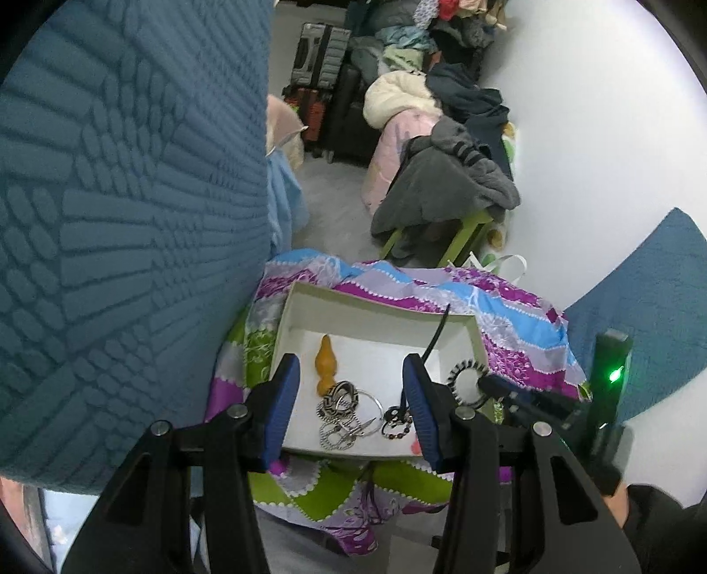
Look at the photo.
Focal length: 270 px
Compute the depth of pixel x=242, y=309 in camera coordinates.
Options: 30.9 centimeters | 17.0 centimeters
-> 30.9 centimeters
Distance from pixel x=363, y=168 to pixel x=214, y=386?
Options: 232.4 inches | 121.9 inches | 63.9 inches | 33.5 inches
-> 63.9 inches
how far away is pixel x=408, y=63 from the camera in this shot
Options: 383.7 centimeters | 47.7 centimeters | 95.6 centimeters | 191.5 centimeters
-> 95.6 centimeters
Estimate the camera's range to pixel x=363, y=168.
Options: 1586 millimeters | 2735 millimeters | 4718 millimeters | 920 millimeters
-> 1586 millimeters
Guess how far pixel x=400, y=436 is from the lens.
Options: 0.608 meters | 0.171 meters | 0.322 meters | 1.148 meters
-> 0.322 meters
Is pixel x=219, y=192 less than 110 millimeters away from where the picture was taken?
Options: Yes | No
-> No
